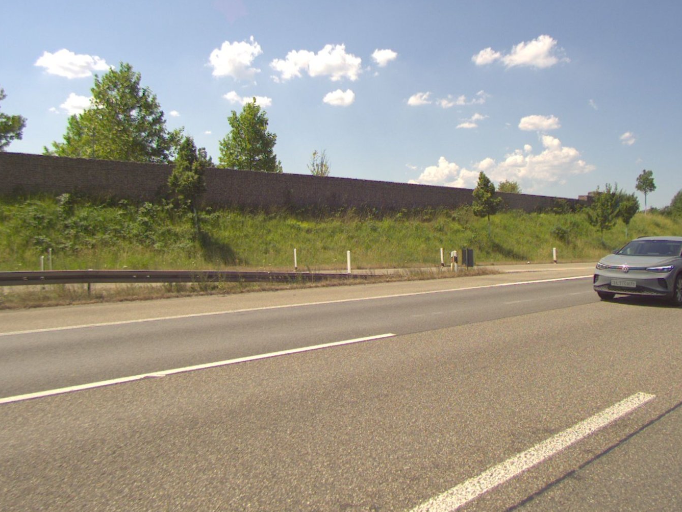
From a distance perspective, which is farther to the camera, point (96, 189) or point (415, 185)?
point (415, 185)

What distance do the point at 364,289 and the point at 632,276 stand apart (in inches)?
272

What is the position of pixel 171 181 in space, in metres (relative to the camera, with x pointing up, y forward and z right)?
(3.68, 25.96, -8.73)

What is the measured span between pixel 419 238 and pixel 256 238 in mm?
12128

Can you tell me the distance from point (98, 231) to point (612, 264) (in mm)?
22656

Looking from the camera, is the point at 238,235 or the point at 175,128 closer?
the point at 238,235

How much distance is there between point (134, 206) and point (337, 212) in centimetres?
1293

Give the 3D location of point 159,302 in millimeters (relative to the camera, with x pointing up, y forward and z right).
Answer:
(-1030, 11735, -4167)

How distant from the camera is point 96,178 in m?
27.6

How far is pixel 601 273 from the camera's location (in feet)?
42.1

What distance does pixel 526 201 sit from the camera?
47966 mm

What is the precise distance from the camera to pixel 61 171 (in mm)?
26773

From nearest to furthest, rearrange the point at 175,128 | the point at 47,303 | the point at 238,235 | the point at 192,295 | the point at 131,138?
the point at 47,303 < the point at 192,295 < the point at 238,235 < the point at 131,138 < the point at 175,128

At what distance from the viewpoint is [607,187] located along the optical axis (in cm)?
4625

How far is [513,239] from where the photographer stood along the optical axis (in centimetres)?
4080

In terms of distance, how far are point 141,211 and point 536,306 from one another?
73.8 ft

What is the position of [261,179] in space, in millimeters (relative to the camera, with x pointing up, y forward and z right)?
(4680, 32223, -5061)

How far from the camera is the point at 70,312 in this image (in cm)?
1019

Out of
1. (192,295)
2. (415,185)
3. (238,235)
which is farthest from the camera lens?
(415,185)

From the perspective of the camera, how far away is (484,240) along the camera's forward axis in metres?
38.1

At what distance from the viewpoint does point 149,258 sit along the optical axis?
23.0 meters

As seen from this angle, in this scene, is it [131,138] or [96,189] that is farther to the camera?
[131,138]

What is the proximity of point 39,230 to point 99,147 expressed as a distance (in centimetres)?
1216
